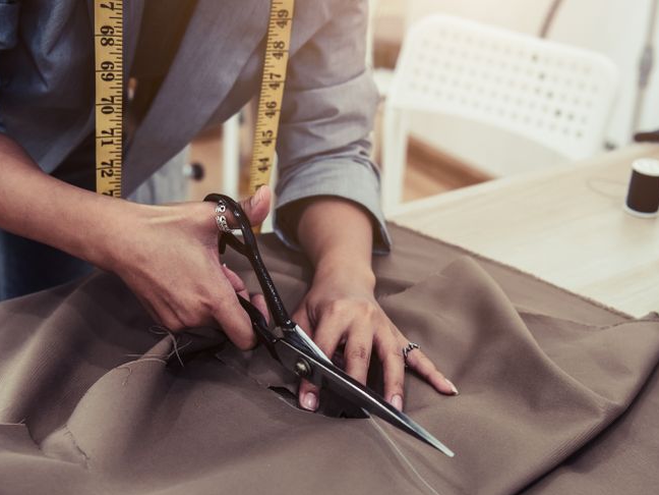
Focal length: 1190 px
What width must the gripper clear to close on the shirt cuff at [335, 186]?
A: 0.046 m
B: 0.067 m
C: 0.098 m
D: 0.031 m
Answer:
C: 0.098 m
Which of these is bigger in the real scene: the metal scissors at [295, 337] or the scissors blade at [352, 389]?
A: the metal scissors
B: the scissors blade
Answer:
A: the metal scissors
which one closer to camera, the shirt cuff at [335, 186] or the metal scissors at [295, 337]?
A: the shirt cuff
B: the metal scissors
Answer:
B: the metal scissors
